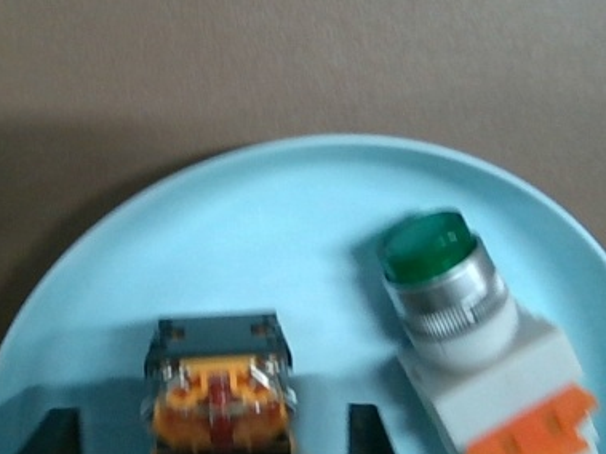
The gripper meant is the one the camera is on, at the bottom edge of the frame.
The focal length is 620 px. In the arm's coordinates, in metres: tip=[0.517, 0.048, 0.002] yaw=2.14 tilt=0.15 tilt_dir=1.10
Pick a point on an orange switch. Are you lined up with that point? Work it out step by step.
Orange switch: at (224, 408)
Going straight down, the gripper lands at: (216, 432)
Error right in the image ≈ 0.002 m
Error up in the image ≈ 0.019 m
Image right, in the arm's axes = (cos(yaw), sin(yaw)) = (cos(2.14), sin(2.14)) = (-0.539, 0.842)
Image up, in the arm's axes = (-sin(yaw), cos(yaw)) = (-0.842, -0.539)
Move = error right × image right + error up × image up = 0.002 × (-0.539, 0.842) + 0.019 × (-0.842, -0.539) = (-0.017, -0.009) m
New position = tip + move = (0.517, 0.048) + (-0.017, -0.009) = (0.500, 0.039) m
Length of the move = √((-0.017)² + (-0.009)²) = 0.019 m
Lined up (within 0.02 m)? 0.019 < 0.02, so yes
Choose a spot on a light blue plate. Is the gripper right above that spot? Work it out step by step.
Light blue plate: at (264, 224)
Going straight down, the gripper lands at: (216, 432)
Error right in the image ≈ 0.015 m
Error up in the image ≈ 0.055 m
Image right, in the arm's axes = (cos(yaw), sin(yaw)) = (cos(2.14), sin(2.14)) = (-0.539, 0.842)
Image up, in the arm's axes = (-sin(yaw), cos(yaw)) = (-0.842, -0.539)
Move = error right × image right + error up × image up = 0.015 × (-0.539, 0.842) + 0.055 × (-0.842, -0.539) = (-0.054, -0.017) m
New position = tip + move = (0.517, 0.048) + (-0.054, -0.017) = (0.463, 0.031) m
Length of the move = √((-0.054)² + (-0.017)²) = 0.057 m
Lined up (within 0.02 m)? 0.057 ≥ 0.02, so no
